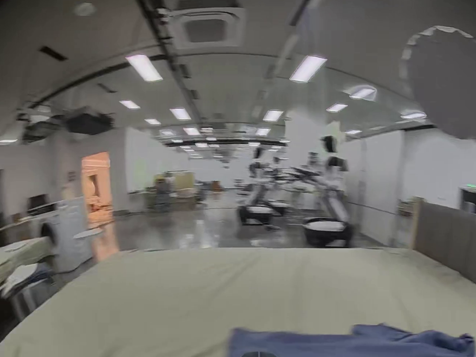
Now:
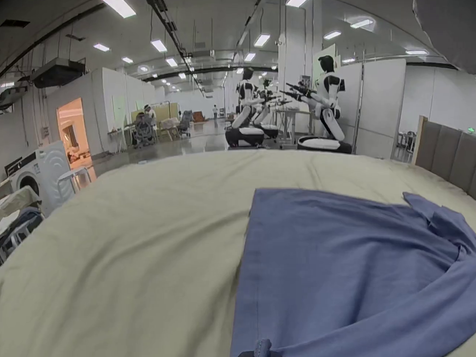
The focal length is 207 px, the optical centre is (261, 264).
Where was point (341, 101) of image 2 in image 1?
[344, 180]
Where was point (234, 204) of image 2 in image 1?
[208, 337]
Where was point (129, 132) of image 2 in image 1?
[148, 195]
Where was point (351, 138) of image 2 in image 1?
[355, 216]
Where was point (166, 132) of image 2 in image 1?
[182, 200]
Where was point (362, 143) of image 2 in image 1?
[366, 220]
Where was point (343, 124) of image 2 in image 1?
[347, 202]
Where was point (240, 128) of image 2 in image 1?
[250, 207]
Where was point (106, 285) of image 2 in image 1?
out of view
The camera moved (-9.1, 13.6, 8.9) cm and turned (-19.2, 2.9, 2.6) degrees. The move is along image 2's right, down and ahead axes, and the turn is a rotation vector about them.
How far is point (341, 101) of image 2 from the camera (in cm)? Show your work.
Match in image 1: (344, 180)
Lens distortion: too large to triangulate
Estimated depth ≈ 296.9 cm
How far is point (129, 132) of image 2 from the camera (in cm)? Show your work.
Match in image 1: (148, 195)
Lens distortion: too large to triangulate
Estimated depth ≈ 497.4 cm
